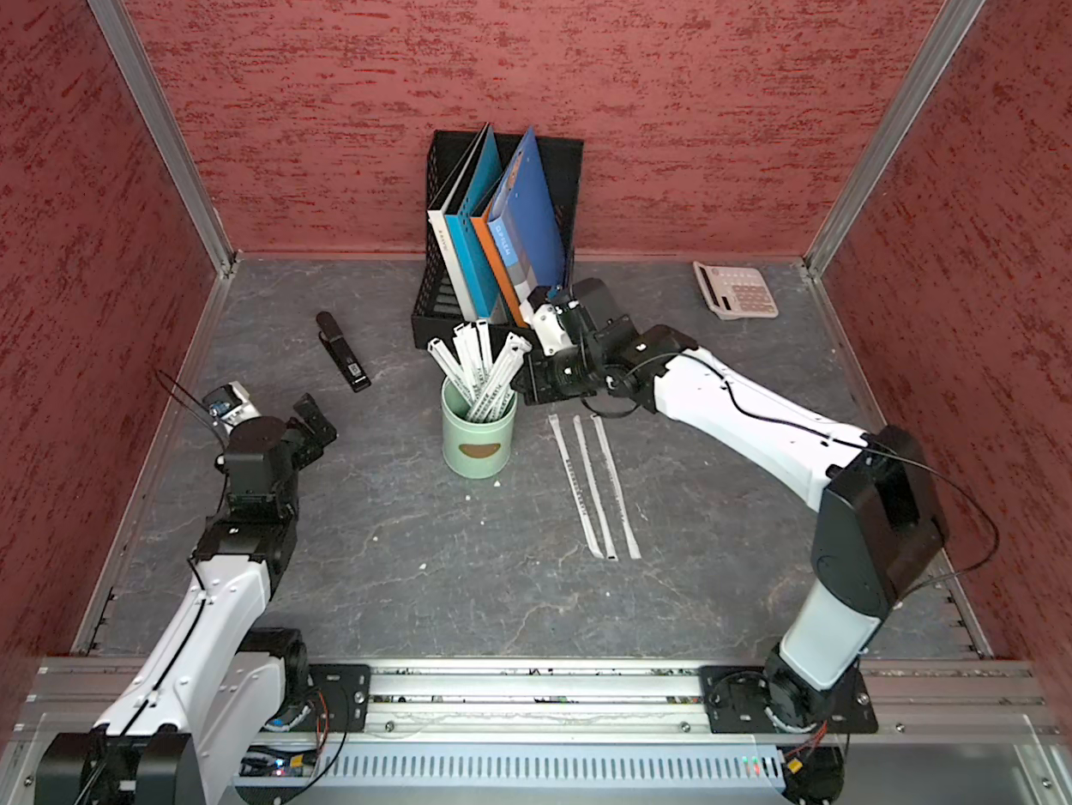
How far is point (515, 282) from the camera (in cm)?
94.0
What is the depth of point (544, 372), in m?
0.764
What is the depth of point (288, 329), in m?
1.117
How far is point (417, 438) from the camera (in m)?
0.984
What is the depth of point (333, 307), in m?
1.152
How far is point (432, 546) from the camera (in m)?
0.876
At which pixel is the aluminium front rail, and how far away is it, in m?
(472, 705), 0.766 m
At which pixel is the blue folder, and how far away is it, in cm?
(531, 234), 101.8 cm
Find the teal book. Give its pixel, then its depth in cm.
(462, 230), 87.9 cm
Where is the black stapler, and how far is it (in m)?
(330, 335), 1.065 m
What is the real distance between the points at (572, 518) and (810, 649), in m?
0.351
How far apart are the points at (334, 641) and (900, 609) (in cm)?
75.1
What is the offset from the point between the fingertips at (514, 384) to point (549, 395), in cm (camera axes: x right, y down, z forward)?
4.0, 0.3, -9.5
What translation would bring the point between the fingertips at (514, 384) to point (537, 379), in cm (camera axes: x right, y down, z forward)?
2.5, -1.6, -10.4
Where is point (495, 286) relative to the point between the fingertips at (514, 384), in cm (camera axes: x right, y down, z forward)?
-2.6, -14.0, 10.6
